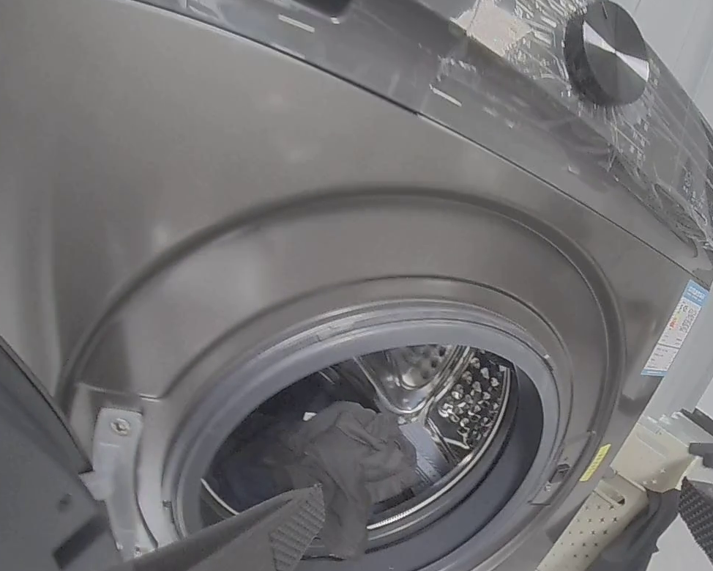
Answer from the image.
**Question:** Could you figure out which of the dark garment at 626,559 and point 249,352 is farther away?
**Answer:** The dark garment at 626,559, I'd say.

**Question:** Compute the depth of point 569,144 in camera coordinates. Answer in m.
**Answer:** The camera is 0.178 m from point 569,144.

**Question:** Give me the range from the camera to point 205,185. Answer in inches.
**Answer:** Estimated at 6.2 in.

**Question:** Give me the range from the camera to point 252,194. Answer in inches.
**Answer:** Close to 6.5 in.

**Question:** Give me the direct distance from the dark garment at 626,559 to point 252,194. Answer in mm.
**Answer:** 792 mm

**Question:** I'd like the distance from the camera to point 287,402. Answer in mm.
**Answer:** Looks like 595 mm.

